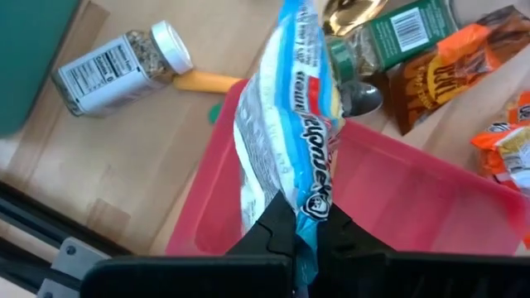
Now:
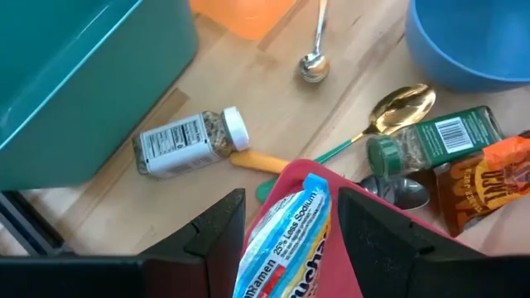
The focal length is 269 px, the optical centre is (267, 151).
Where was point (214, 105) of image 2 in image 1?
[141, 19]
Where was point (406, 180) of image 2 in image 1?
[359, 86]
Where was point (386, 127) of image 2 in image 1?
[340, 27]
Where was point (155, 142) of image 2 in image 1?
[79, 78]
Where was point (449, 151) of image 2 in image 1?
[403, 49]
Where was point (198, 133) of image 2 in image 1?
[127, 60]
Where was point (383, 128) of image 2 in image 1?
[337, 28]
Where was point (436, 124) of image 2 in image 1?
[392, 19]
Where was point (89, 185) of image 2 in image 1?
[26, 131]
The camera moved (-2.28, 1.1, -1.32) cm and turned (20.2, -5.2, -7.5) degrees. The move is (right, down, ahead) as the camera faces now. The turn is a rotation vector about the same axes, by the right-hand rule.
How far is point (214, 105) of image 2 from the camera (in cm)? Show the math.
In image 1: (141, 19)
Lens distortion: small
With the camera's turn undone = (141, 19) rotated by (-20.2, 5.2, 7.5) degrees = (191, 114)
Shift in x = 191 − 214 = -23 px
Pixels from centre = 191 − 267 = -76 px
Depth = (focal length × move right − pixels from centre × move ahead) / shift = (269 × (-2.28) − (-76) × (-1.32)) / (-23) = (-613.32 − 100.32) / (-23) = -713.64 / (-23) = 31.0 cm
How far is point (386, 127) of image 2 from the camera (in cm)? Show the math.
In image 1: (340, 27)
Lens distortion: small
With the camera's turn undone = (340, 27) rotated by (-20.2, 5.2, 7.5) degrees = (368, 139)
Shift in x = 368 − 386 = -18 px
Pixels from centre = 368 − 267 = 101 px
Depth = (focal length × move right − pixels from centre × move ahead) / shift = (269 × (-2.28) − 101 × (-1.32)) / (-18) = (-613.32 − (-133.32)) / (-18) = -480 / (-18) = 26.7 cm
